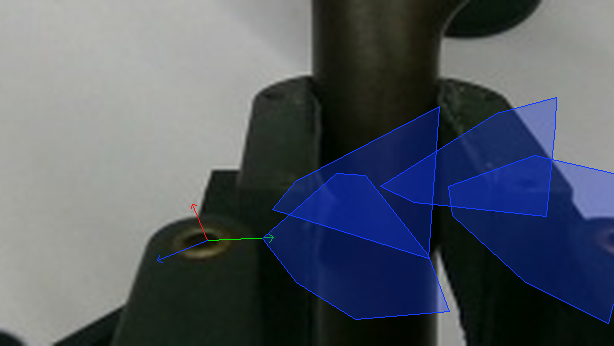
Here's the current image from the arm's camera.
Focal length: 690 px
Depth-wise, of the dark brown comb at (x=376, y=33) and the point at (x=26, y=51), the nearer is the dark brown comb at (x=376, y=33).
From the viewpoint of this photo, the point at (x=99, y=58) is 244 mm away.
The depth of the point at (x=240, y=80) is 245 mm.
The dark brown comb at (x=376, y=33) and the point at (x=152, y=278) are 41 mm apart.
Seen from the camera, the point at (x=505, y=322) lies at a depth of 75 mm.
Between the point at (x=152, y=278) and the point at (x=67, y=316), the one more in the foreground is the point at (x=152, y=278).
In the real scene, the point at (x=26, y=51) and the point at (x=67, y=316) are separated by 98 mm, point to point.
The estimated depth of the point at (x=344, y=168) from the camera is 87 mm.
